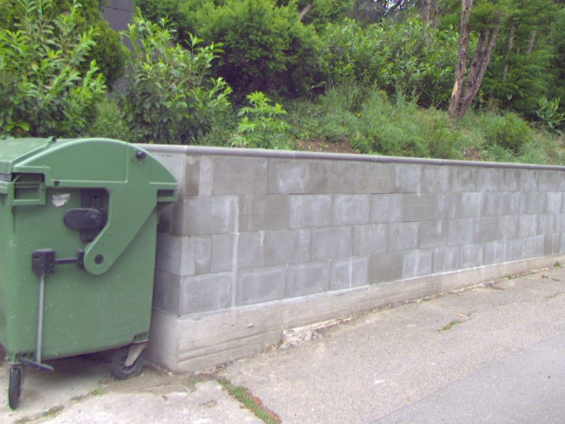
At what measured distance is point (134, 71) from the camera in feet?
18.5

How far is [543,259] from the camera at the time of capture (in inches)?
310

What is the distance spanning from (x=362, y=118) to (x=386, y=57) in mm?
2908

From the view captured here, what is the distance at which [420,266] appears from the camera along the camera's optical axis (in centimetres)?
600

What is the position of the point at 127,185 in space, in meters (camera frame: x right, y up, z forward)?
(-0.89, 0.14, 3.57)

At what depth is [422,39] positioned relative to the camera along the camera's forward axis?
41.1 ft

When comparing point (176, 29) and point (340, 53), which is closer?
point (176, 29)

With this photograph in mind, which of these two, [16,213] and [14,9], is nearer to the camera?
[16,213]

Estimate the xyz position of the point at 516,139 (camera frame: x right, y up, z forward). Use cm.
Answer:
(371, 112, 1036)

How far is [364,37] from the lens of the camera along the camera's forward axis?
11.0m

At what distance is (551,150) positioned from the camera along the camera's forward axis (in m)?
12.0

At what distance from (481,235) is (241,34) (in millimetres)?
3278

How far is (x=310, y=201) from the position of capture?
4872 mm

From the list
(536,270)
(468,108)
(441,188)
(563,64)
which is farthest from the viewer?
(563,64)

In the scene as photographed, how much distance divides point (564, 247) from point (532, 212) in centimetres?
99

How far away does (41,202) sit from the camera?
334cm

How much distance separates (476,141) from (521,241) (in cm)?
339

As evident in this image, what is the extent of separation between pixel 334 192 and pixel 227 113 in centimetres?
271

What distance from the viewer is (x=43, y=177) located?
10.8ft

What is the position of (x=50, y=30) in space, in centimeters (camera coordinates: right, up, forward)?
(-200, 150, 522)

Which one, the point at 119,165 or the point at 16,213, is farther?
the point at 119,165

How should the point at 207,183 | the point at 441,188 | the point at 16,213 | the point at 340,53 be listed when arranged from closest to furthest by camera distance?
the point at 16,213 → the point at 207,183 → the point at 441,188 → the point at 340,53

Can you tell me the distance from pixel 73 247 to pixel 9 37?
2.65m
